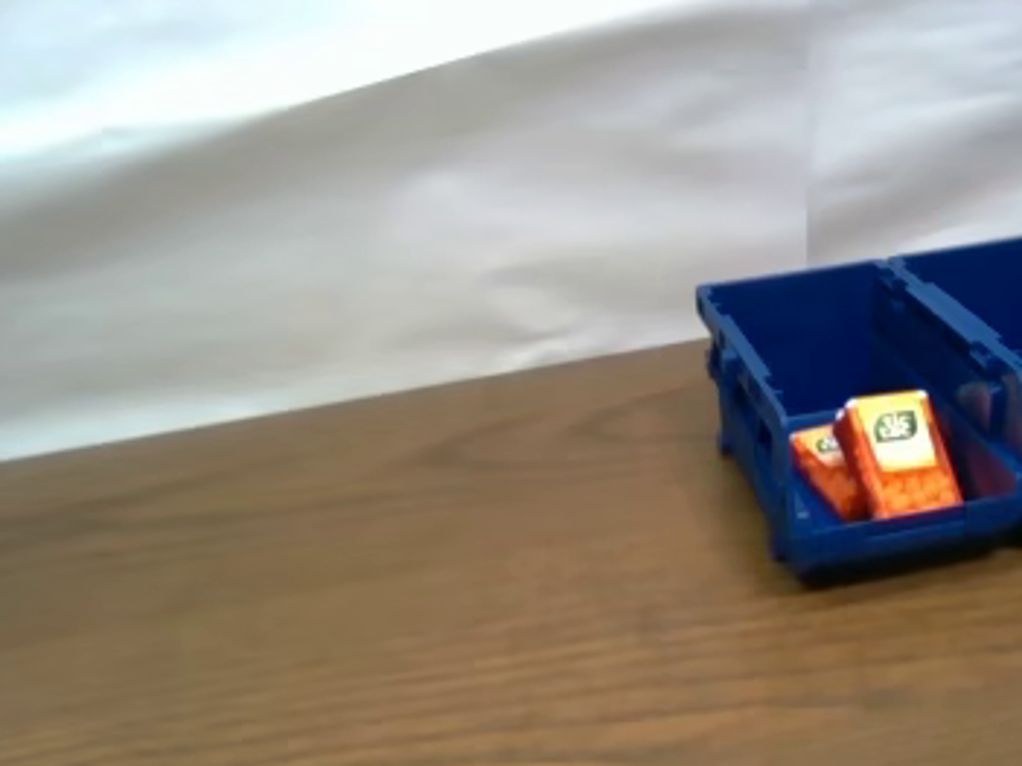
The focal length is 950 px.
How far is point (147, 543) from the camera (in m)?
0.489
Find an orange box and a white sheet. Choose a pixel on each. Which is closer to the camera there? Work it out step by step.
Orange box: at (889, 438), depth ≈ 39.4 cm
White sheet: at (141, 205), depth ≈ 53.3 cm
Compare the depths: 39.4 < 53.3
Closer: orange box
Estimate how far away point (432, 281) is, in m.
0.581
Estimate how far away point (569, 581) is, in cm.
41.9
